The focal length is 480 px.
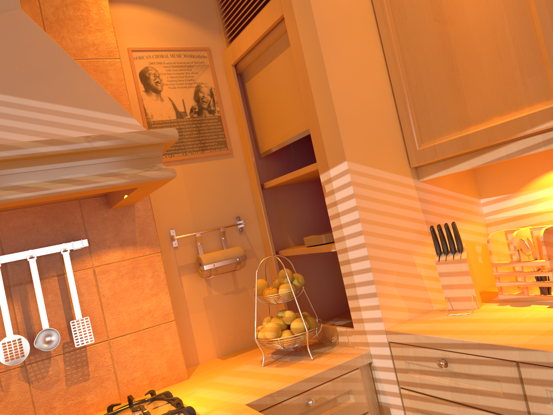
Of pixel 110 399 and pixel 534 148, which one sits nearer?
pixel 534 148

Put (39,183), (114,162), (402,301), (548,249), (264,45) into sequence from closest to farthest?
(39,183) < (114,162) < (548,249) < (402,301) < (264,45)

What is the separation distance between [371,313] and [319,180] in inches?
36.1

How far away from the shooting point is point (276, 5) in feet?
5.73

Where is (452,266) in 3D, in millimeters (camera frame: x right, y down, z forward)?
(573, 192, 1558)

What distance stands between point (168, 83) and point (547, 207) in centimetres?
154

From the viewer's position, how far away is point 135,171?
126cm

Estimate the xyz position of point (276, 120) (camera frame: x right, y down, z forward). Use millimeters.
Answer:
(-1, -366, 2010)

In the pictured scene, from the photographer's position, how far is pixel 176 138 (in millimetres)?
1284

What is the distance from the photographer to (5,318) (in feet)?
4.84

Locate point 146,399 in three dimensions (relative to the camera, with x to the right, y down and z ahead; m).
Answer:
(-0.40, 0.60, 1.49)

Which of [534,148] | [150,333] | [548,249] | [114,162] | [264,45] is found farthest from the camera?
[264,45]

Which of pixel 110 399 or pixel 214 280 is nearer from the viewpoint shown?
pixel 110 399

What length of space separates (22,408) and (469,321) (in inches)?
55.1

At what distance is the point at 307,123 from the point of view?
1.82 m

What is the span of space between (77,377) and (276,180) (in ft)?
3.44

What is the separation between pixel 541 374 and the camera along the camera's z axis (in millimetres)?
1094

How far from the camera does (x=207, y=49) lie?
2147mm

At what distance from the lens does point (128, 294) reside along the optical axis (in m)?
1.70

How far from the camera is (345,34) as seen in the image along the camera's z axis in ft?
5.35

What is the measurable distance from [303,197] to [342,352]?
836 millimetres

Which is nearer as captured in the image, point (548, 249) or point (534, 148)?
point (534, 148)

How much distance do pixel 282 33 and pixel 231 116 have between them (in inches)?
18.5
